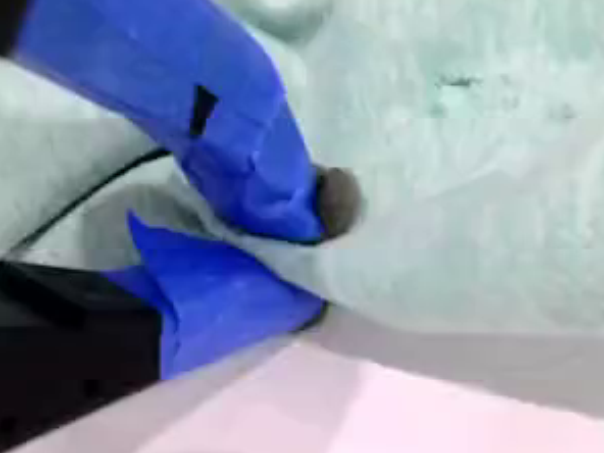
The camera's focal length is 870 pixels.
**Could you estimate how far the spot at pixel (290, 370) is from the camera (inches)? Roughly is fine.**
Maybe 6in.

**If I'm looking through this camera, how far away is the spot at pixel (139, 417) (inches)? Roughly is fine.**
Looks like 6in.

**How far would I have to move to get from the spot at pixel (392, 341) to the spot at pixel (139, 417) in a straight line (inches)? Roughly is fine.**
Best guess: 2in.

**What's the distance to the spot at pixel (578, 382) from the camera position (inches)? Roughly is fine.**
I'd estimate 5in.

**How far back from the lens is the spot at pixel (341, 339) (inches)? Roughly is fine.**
6in.

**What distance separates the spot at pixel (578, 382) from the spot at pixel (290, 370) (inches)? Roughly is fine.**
The distance is about 2in.

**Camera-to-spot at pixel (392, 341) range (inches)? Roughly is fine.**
Depth: 6in.

